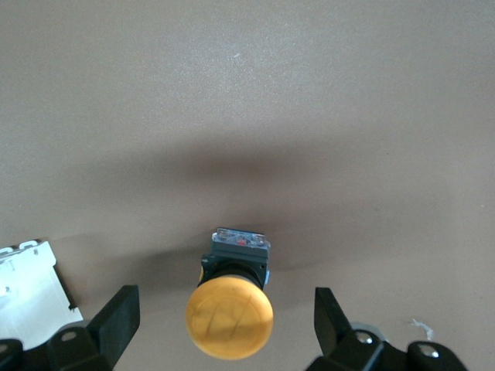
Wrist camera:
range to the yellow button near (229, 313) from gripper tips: 3.9cm
